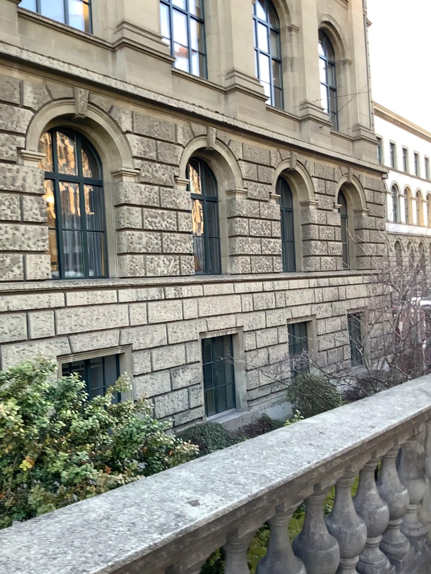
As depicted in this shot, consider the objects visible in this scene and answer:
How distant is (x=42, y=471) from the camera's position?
2006 mm

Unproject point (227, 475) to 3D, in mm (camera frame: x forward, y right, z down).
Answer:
(1507, 39, 618)

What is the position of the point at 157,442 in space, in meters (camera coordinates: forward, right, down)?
(2.44, -0.30, 0.83)

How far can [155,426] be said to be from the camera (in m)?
2.46

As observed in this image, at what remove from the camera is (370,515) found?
7.86 feet

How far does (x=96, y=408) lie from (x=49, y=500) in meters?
0.52

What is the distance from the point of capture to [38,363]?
7.33ft

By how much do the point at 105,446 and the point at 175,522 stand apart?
3.72 ft

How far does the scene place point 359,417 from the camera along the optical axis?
2.21m

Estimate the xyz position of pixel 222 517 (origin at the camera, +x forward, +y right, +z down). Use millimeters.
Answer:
(1407, 23, 704)

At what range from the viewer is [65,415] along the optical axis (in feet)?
7.17

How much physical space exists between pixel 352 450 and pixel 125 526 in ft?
3.76

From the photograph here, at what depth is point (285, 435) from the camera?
1.92 meters

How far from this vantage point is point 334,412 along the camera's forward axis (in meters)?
2.35

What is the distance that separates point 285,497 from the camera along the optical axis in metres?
1.74
